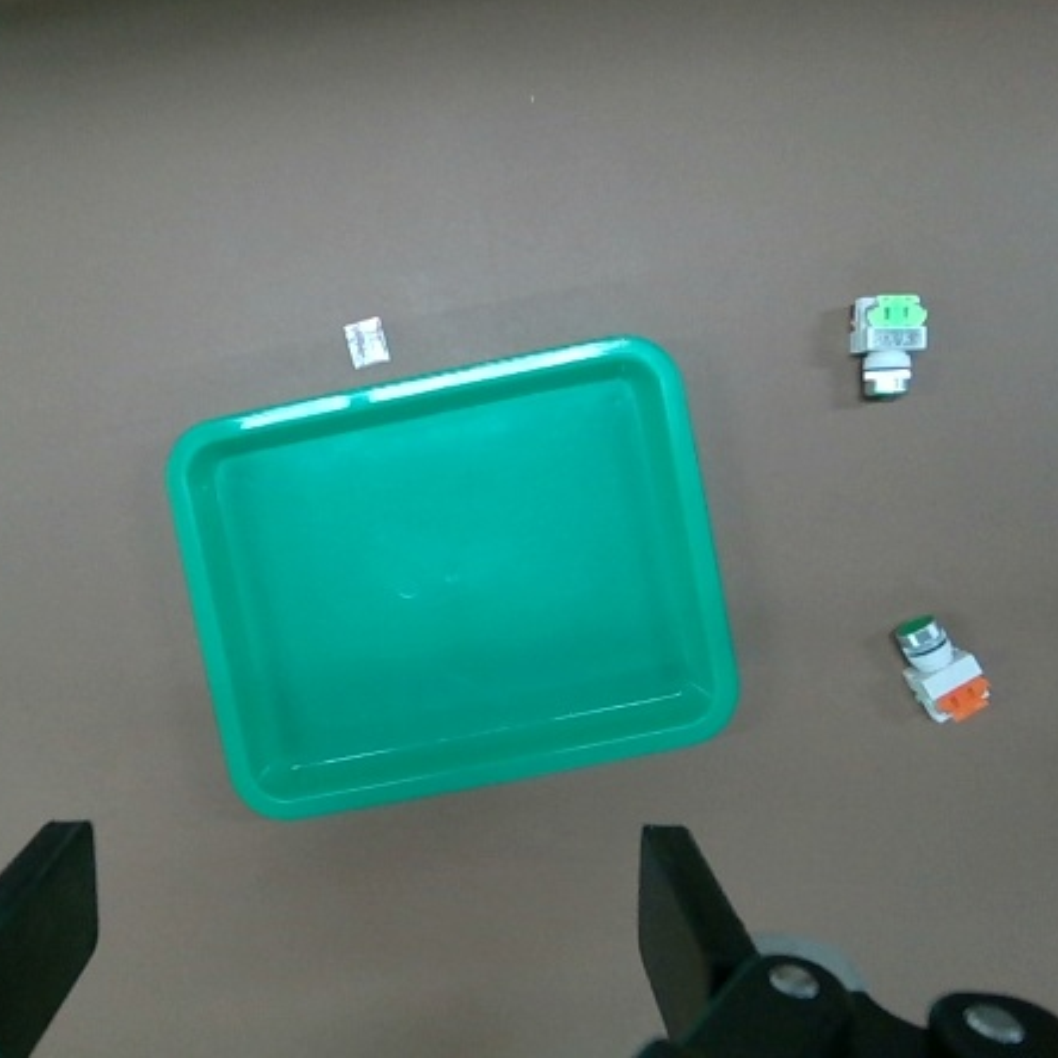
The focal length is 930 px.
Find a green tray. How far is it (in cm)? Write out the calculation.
Location: (456, 587)
Endpoints: (197, 633), (709, 528)
Apparent span = √((709 − 197)² + (633 − 528)²) = 523 px
Real span ≈ 33.3 cm
Distance from the camera = focal length × real span / apparent span = 930 × 33.3 / 523 = 59.2 cm
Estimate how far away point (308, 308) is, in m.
0.606
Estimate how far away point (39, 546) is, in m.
0.627
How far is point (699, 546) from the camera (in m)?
0.586
